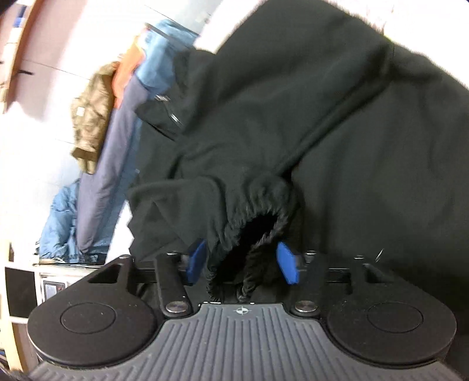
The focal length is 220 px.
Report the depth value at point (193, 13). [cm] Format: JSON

{"result_cm": 93.0}

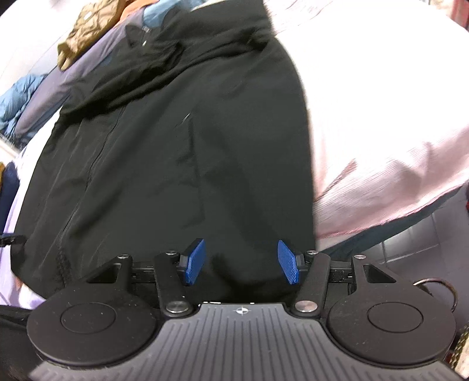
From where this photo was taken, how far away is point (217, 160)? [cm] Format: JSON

{"result_cm": 24.4}

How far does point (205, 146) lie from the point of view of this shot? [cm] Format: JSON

{"result_cm": 25.9}

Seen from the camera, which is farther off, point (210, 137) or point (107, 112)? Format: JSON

{"result": "point (107, 112)"}

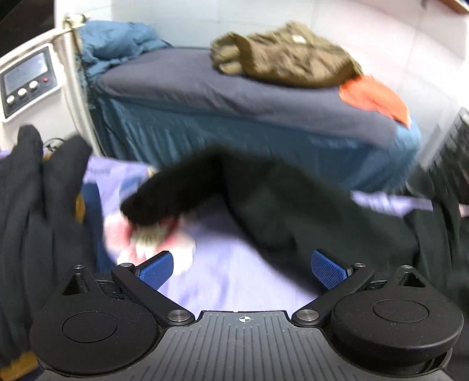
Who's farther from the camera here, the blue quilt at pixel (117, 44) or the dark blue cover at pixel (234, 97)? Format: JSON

{"result": "blue quilt"}

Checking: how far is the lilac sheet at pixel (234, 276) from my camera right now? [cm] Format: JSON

{"result_cm": 27.8}

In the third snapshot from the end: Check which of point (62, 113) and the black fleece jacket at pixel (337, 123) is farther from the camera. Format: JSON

{"result": "point (62, 113)"}

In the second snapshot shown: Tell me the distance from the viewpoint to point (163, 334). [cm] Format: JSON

{"result_cm": 4.7}

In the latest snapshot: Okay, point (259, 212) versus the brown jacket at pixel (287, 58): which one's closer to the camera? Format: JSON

{"result": "point (259, 212)"}

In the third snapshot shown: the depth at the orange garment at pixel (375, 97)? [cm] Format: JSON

{"result_cm": 61.0}

